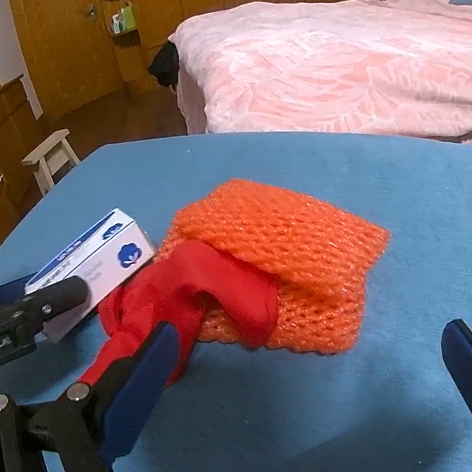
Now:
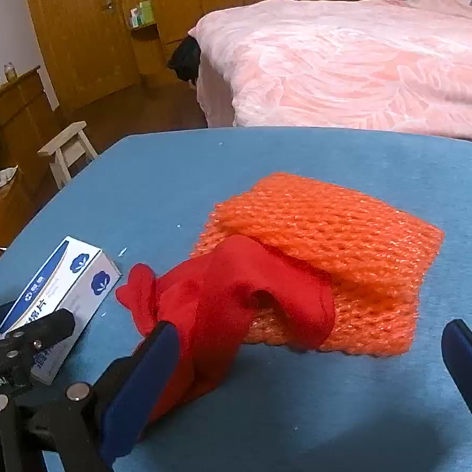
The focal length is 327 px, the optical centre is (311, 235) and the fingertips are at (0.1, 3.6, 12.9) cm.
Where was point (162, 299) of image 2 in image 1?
[125, 301]
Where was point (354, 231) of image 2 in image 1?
[296, 233]
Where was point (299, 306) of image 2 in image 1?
[242, 306]
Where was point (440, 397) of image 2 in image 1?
[394, 395]
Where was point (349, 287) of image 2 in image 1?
[294, 287]
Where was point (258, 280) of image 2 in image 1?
[201, 282]
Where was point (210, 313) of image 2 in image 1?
[164, 313]
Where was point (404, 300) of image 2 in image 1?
[345, 299]
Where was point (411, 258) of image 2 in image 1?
[347, 258]
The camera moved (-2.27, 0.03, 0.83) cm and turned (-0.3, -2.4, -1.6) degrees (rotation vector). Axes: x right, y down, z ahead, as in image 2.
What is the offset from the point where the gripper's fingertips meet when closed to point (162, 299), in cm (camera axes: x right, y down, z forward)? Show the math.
In image 1: (125, 301)
Lens distortion: too large to triangulate
Depth ≈ 16.6 cm
Right of the camera ≈ -8.3 cm
Down from the camera ≈ 3.6 cm
From the fingertips = (right, down, depth) − fingertips = (-8.3, 3.6, 16.6) − (0.1, 3.6, 12.9) = (-8.4, 0.0, 3.7) cm
Is that point where the fingertips would close? no
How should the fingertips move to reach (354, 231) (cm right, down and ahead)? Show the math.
In image 1: (296, 233)
Lens distortion: small
Without the rotation = (296, 233) rotated by (0.3, 2.4, 1.6) degrees = (310, 231)
Shift in x = 310 − 354 = -44 px
Pixels from centre = 310 − 311 = -1 px
Depth = (focal length × move right − pixels from centre × move ahead) ÷ shift = (327 × (-2.27) − (-1) × 0.83) ÷ (-44) = (-742.29 − (-0.83)) ÷ (-44) = -741.46 ÷ (-44) = 16.9 cm
Right of the camera = (x − centre x) × depth ÷ focal length = (354 − 311) × 16.9 ÷ 327 = 2.2 cm
Down from the camera = (y − centre y) × depth ÷ focal length = (231 − 235) × 16.9 ÷ 327 = -0.2 cm
From the fingertips = (right, down, depth) − fingertips = (2.2, -0.2, 16.9) − (0.1, 3.6, 12.9) = (2.1, -3.8, 4.0) cm
Is that point where the fingertips would close? no
